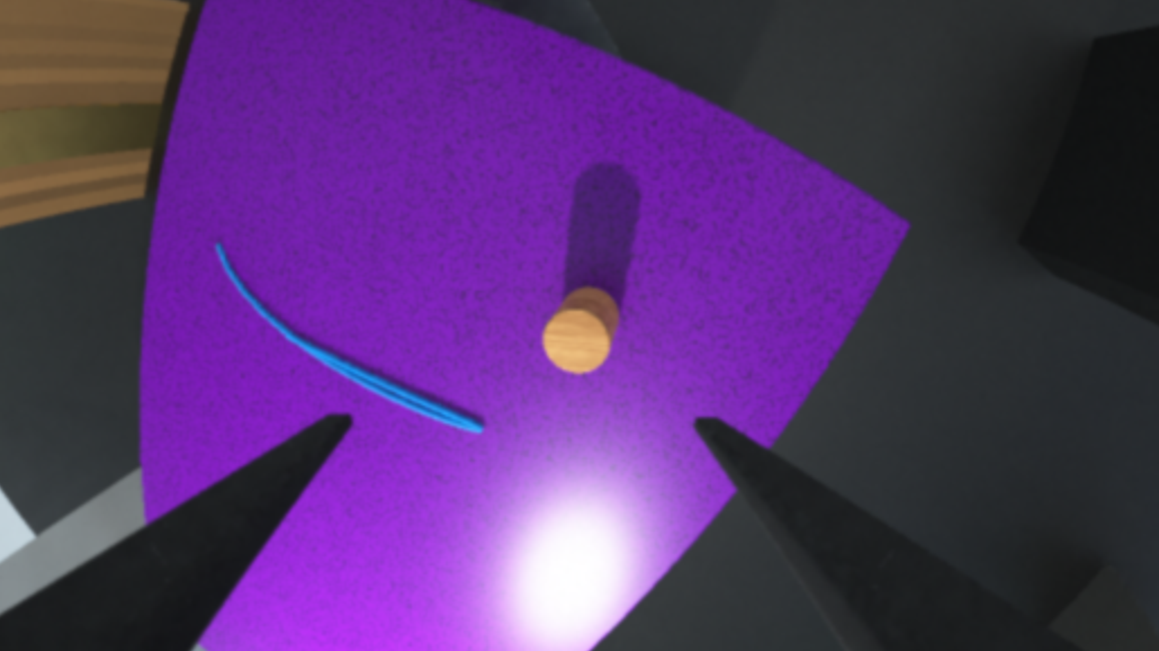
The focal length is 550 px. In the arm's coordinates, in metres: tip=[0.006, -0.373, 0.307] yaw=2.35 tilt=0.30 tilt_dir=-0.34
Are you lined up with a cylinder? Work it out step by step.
Cylinder: pixel (581, 330)
Going straight down, the gripper lands at: (623, 247)
Offset right in the image ≈ -0.018 m
Offset up in the image ≈ -0.044 m
Image right, in the arm's axes = (cos(yaw), sin(yaw)) = (cos(2.35), sin(2.35)) = (-0.703, 0.711)
Image up, in the arm's axes = (-sin(yaw), cos(yaw)) = (-0.711, -0.703)
Move = offset right · image right + offset up · image up = -0.018 · (-0.703, 0.711) + (-0.044) · (-0.711, -0.703) = (0.044, 0.018) m
New position = tip + move = (0.006, -0.373) + (0.044, 0.018) = (0.050, -0.355) m
Distance to move = √(0.044² + 0.018²) = 0.048 m
Lined up (within 0.02 m)? 0.048 ≥ 0.02, so no
